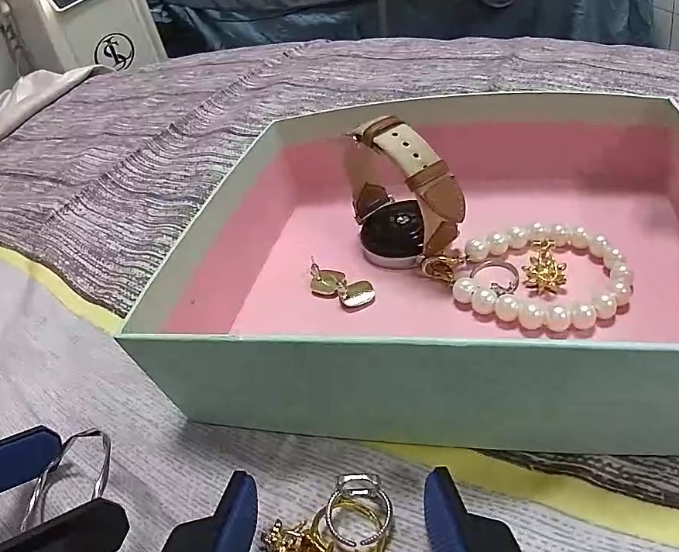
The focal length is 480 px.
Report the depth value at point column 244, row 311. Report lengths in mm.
204 millimetres
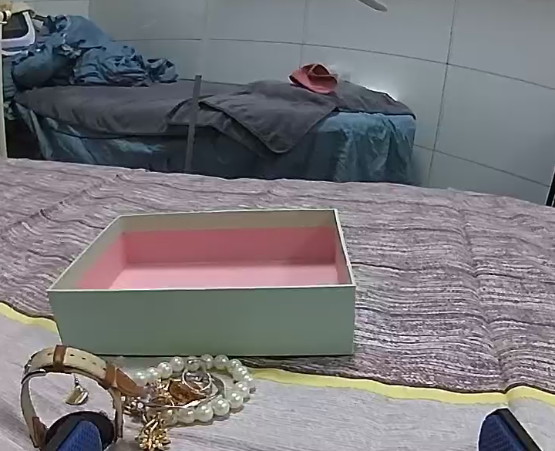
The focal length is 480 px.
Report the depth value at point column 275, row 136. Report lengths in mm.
1055 millimetres
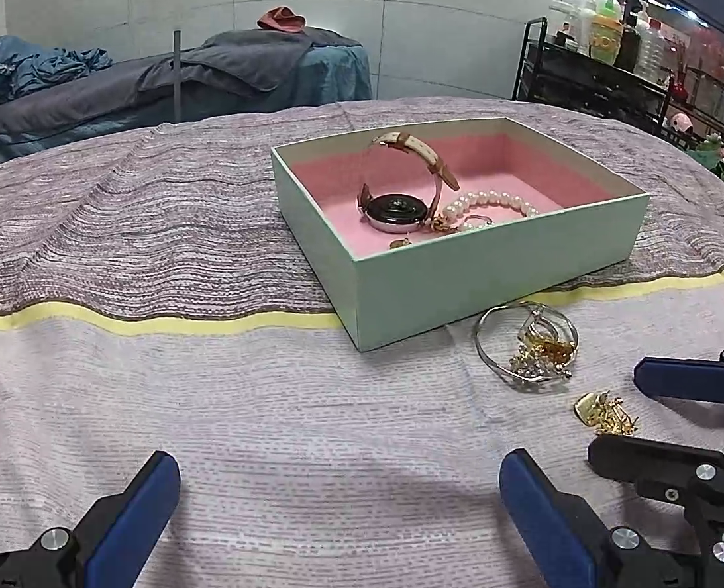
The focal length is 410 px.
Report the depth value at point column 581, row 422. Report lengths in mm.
143 millimetres
